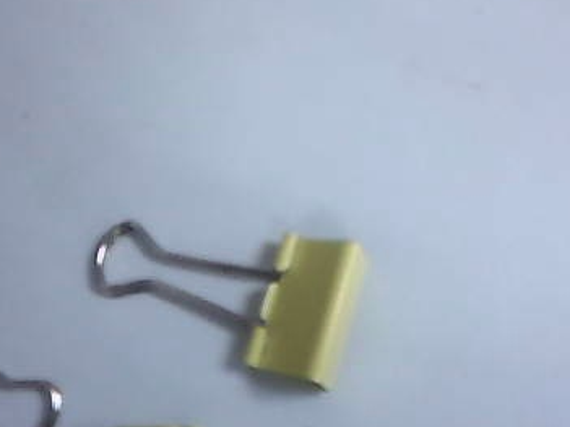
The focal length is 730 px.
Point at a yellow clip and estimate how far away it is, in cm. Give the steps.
Location: (296, 335)
Edges: (97, 248), (350, 318)
Size in pixels = sqrt((350 - 97)**2 + (318 - 248)**2) = 263 px
Real size ~ 4.9 cm
Distance from the camera = focal length * real size / size in pixels = 730 * 4.9 / 263 = 13.6 cm
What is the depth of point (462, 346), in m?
0.14
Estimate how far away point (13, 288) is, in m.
0.14
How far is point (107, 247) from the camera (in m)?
0.14
